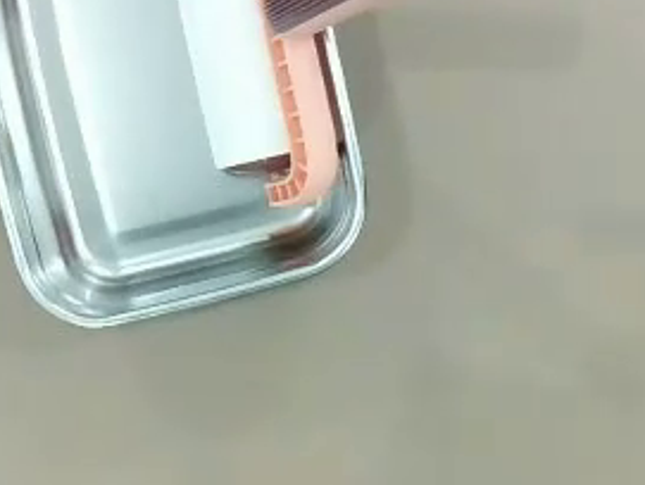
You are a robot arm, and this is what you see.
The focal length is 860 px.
### How far is the rectangular steel pan located at (98, 91) from where the picture was taken?
34.6 centimeters

### depth of the spot at pixel (70, 362)
35.4 centimeters

### Between the rectangular steel pan located at (98, 91) and the spot at pixel (581, 191), what's the distance?
21.0 centimeters

